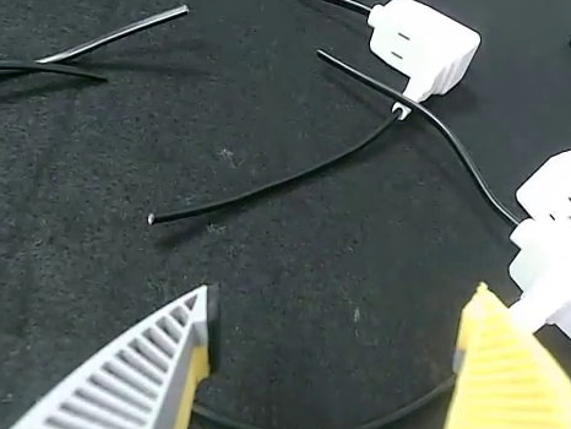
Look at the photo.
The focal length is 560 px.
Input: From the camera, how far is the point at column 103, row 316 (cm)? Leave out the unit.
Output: 18
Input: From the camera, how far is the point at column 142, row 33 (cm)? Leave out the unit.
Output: 27
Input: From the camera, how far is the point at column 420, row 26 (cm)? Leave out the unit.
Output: 28
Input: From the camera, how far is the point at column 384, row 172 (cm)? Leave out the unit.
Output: 25
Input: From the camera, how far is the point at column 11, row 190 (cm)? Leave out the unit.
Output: 20
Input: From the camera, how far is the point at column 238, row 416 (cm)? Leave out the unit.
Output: 17
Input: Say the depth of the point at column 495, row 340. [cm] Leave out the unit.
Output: 11
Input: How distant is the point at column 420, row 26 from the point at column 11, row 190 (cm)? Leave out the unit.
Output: 20
